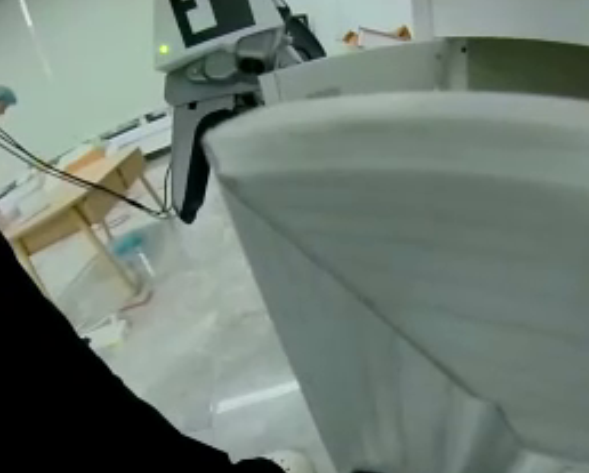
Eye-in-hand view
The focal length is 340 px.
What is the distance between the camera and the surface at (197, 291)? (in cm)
Approximately 132.9 centimetres.

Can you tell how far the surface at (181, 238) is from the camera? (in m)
Maybe 1.810 metres.

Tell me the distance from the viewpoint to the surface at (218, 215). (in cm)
Somewhere near 193.4 centimetres.

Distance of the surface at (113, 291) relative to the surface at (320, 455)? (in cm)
It comes to 131.1 centimetres.

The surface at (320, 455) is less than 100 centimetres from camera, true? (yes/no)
Yes

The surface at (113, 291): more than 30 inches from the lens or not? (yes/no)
Yes

